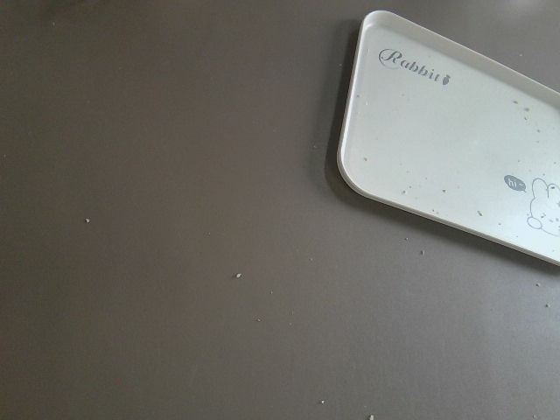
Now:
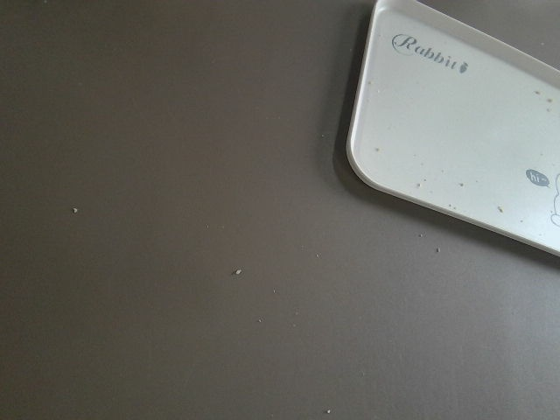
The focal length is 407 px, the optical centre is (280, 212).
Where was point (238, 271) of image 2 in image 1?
[238, 275]
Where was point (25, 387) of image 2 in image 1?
[46, 383]
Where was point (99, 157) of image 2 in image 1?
[108, 170]
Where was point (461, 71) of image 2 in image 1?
[444, 83]
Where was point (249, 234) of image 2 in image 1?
[248, 240]
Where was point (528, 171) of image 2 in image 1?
[507, 177]
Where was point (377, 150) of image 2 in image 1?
[365, 159]
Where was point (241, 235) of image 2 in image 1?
[240, 241]
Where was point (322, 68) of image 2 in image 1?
[314, 83]
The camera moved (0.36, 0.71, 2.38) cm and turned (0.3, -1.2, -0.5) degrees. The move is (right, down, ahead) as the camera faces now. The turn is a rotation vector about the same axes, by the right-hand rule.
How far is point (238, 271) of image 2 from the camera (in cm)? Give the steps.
Match in image 1: (238, 275)
Lens distortion: small
Without the rotation = (238, 275) rotated by (-0.3, 1.2, 0.5) degrees = (246, 277)
Disparity in x = 246 − 238 = 8 px, too small to triangulate
Depth ≈ 27.8 cm
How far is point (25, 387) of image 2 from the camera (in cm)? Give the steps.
Match in image 1: (46, 383)
Lens distortion: small
Without the rotation = (46, 383) rotated by (-0.3, 1.2, 0.5) degrees = (55, 381)
Disparity in x = 55 − 25 = 30 px
Pixels from centre = 55 − 280 = -225 px
Depth = (focal length × move right − pixels from centre × move ahead) ÷ disparity = (407 × 0.36 − (-225) × 2.38) ÷ 30 = (146.52 − (-535.5)) ÷ 30 = 682.02 ÷ 30 = 22.7 cm
